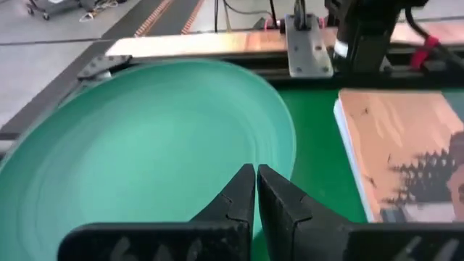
need to line the fingers up with the book located at (402,126), which way, left or right?
Right
After going 10 inches forward, am I still short of the book located at (402,126)? Answer yes or no.
No
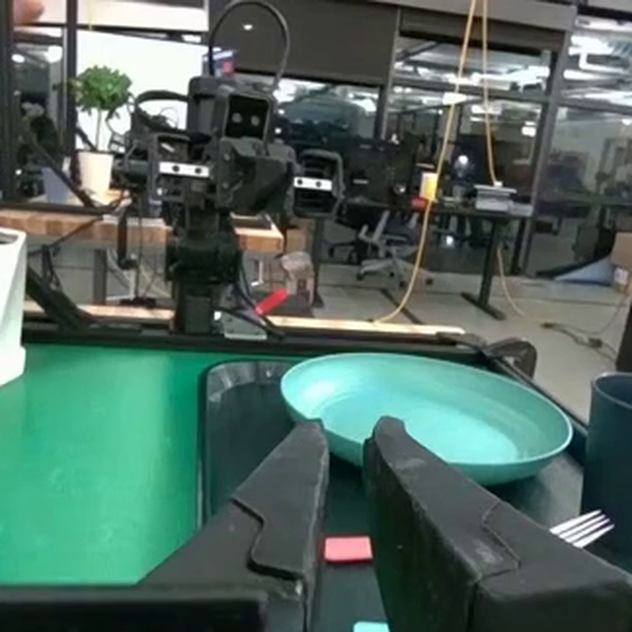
need to line the fingers up with the fork located at (590,523), which way, left or right?
Right
After going 6 inches forward, am I still short of the fork located at (590,523)? Answer yes or no.
Yes
